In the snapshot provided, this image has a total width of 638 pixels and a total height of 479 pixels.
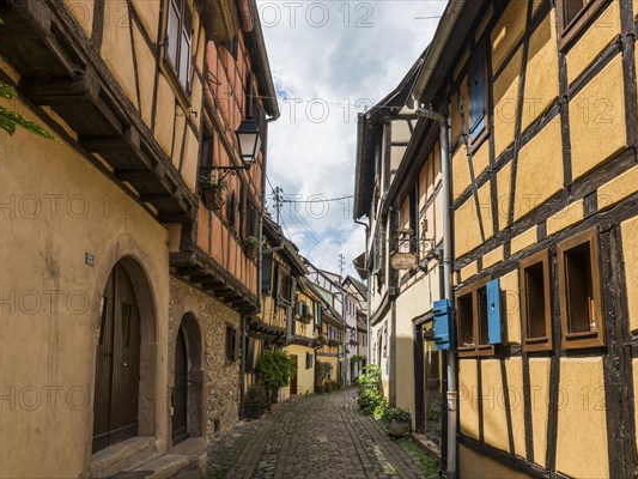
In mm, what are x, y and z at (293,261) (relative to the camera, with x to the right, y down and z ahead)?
(-903, 797, 22607)

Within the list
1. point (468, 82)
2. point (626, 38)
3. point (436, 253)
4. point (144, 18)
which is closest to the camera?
point (626, 38)

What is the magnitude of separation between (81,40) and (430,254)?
6.57m

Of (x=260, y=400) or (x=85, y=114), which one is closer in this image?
(x=85, y=114)

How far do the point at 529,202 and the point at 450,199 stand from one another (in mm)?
2889

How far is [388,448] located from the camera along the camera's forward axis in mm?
10900

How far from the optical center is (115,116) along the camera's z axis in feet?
16.0

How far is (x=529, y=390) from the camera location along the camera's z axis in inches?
211

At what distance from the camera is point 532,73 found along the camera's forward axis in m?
5.35

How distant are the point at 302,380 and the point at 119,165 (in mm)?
25318

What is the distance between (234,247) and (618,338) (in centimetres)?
853

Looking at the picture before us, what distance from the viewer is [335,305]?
4727cm

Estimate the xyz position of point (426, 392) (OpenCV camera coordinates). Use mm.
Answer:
(1943, 2752, 11297)

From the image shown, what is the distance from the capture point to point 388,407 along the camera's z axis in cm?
1456

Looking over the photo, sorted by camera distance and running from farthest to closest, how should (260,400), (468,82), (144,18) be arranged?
(260,400) → (468,82) → (144,18)

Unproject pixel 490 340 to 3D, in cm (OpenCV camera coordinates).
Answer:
(171, 101, 624)

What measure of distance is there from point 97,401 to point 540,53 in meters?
5.20

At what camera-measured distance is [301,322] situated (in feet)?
92.5

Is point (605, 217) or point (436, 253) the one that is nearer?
point (605, 217)

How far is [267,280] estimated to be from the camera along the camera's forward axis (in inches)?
690

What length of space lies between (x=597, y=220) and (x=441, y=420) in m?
6.12

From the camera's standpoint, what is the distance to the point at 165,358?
7.90m

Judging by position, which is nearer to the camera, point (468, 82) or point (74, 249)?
point (74, 249)
